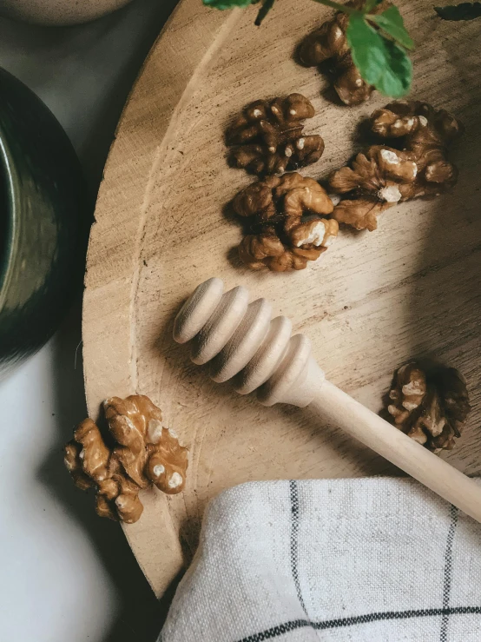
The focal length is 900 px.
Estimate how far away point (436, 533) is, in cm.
31.1
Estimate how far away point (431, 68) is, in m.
0.319
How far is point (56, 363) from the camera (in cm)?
34.4
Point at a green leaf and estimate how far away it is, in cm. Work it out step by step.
Location: (378, 59)
Edge pixels: (349, 18), (406, 93)
Size in the image = sqrt((406 - 349)^2 + (93 - 18)^2) = 94 px
True size: about 2.5 cm
Distance = focal length * true size / size in the image = 900 * 2.5 / 94 = 23.9 cm
